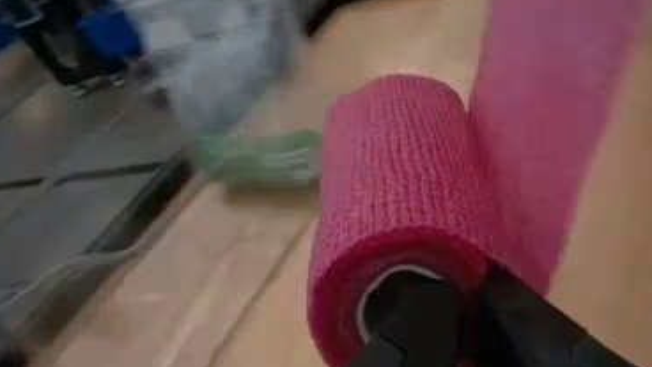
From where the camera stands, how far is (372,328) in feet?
0.321

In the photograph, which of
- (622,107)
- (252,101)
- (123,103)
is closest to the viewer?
(622,107)

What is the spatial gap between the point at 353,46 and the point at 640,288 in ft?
1.413

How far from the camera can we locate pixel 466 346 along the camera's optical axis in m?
0.090

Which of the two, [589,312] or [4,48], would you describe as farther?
[4,48]

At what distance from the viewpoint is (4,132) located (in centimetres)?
424.0

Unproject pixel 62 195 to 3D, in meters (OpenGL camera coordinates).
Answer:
(-1.214, -0.060, -2.882)

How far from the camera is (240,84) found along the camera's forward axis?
41.9 cm

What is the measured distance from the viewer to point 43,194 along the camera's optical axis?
9.895 ft

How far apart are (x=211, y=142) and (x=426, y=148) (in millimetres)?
359

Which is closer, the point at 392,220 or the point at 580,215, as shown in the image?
the point at 392,220

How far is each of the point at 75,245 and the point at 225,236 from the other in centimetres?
219.8

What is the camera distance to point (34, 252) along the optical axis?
2.547 metres

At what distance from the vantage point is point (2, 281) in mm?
2473

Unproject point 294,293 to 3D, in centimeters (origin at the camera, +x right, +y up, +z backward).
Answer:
(-1.7, -6.5, -34.5)

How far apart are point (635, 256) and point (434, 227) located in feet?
0.669

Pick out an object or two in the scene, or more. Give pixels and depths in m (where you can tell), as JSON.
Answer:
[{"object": "roll", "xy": [394, 204], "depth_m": 0.099}, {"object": "flat strip", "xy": [576, 27]}]

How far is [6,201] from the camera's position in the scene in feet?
10.401
